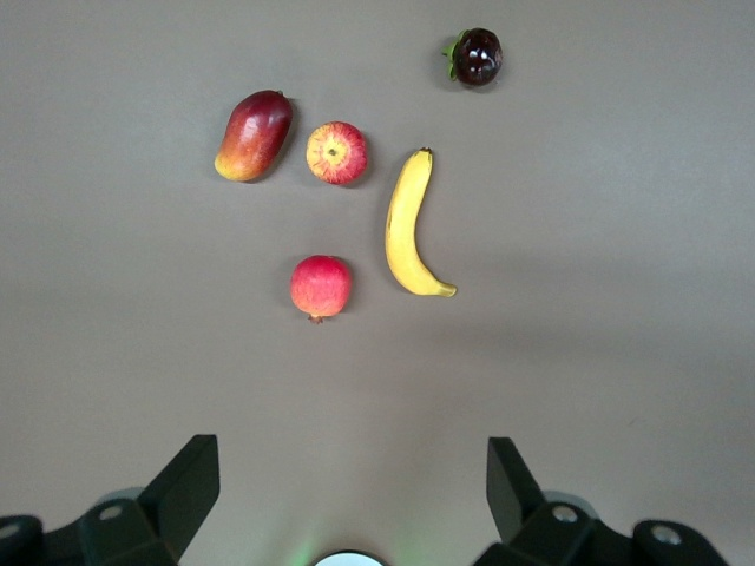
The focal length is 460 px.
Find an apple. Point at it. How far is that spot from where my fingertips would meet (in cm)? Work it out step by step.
Where the fingertips would meet: at (352, 460), depth ≈ 16.4 cm
Apple: at (336, 146), depth ≈ 52.7 cm
Forward = object depth - fingertip depth = 52.7 - 16.4 = 36.3 cm
Right of the fingertips ≈ -4.1 cm
Down from the fingertips ≈ -22.5 cm
Distance = sqrt(forward^2 + right^2 + down^2) = sqrt(36.3^2 + (-4.1)^2 + (-22.5)^2) = 42.9 cm
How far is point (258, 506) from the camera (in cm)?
70.3
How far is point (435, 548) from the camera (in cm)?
70.9
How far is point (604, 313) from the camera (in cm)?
62.1
